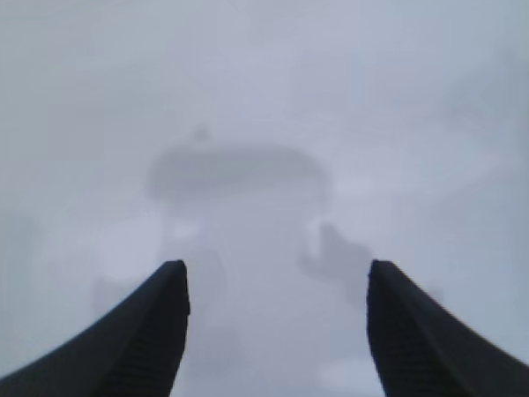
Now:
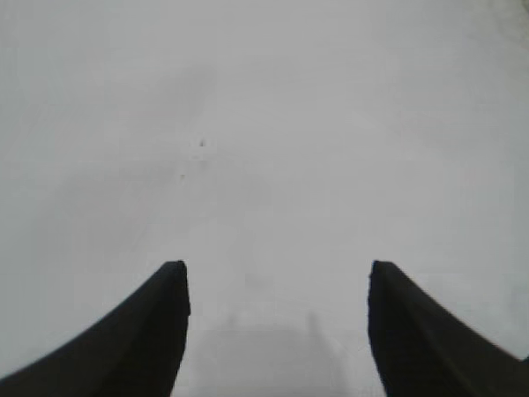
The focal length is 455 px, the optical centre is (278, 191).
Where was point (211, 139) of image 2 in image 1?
out of view
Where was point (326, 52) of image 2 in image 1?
[216, 232]
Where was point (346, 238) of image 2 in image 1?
out of view
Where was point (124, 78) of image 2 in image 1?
out of view
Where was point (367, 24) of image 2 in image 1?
[284, 176]
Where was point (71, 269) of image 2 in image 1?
out of view
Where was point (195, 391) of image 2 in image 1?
out of view
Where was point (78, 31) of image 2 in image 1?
out of view
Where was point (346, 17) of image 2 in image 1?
[248, 159]
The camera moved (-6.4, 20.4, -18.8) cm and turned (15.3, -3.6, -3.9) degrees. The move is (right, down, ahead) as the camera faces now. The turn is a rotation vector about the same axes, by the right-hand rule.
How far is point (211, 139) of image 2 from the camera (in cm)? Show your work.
In image 1: out of view, so can't triangulate
Depth ≈ 39.8 cm
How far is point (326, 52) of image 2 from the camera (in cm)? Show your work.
In image 1: (216, 232)
Lens distortion: small
Corrected for the turn = (216, 232) rotated by (-15.3, 3.6, 3.9) degrees = (235, 356)
Disparity in y = 356 - 52 = 304 px
Pixels from centre = 356 - 191 = 165 px
Depth = (focal length · move down - pixels from centre · move ahead) / disparity = (455 · 20.4 - 165 · (-18.8)) / 304 = (9282 - (-3102)) / 304 = 12384 / 304 = 40.7 cm
